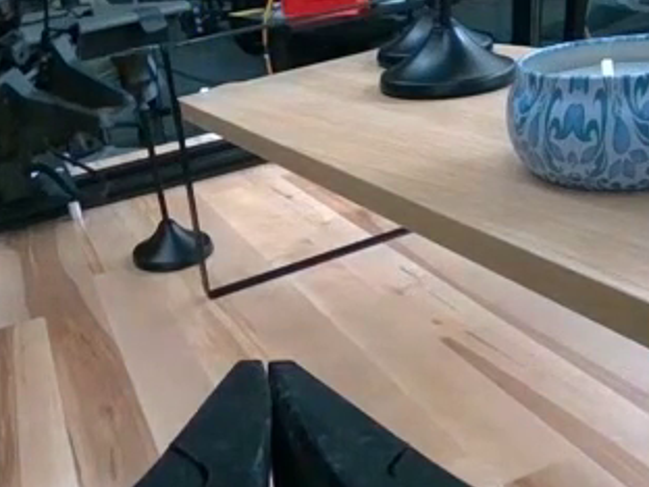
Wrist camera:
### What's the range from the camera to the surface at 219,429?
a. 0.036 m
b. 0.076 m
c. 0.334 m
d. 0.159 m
b

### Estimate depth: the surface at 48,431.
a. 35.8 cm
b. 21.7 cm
a

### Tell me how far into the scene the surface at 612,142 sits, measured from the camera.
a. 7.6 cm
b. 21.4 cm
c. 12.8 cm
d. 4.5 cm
b

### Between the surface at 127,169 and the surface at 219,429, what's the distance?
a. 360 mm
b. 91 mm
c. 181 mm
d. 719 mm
d

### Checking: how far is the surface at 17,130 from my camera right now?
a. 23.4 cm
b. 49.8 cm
b

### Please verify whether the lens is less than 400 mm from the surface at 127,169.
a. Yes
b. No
b

